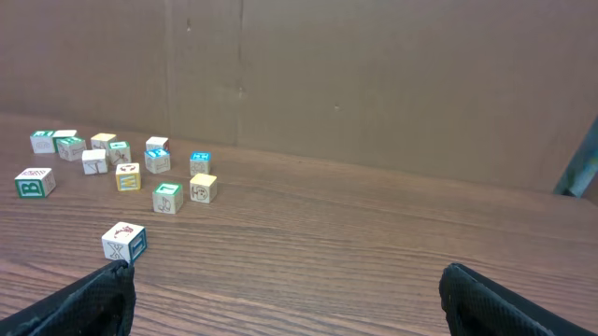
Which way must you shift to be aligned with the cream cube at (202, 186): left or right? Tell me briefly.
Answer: Confirmed: left.
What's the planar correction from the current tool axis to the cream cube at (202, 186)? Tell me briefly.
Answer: Move 137 mm to the left and 134 mm down.
